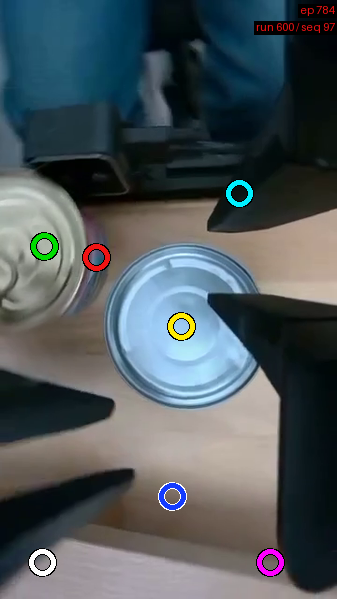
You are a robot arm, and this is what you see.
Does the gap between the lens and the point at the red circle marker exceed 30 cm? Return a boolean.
false
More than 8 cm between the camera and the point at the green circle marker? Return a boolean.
true
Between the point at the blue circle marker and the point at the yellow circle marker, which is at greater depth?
the point at the blue circle marker
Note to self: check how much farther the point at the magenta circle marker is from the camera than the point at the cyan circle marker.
around 7.2 cm
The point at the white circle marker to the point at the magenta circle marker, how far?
around 11.7 cm
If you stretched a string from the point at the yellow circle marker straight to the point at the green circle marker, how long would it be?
around 7.8 cm
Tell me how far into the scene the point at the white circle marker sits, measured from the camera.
around 15.7 cm
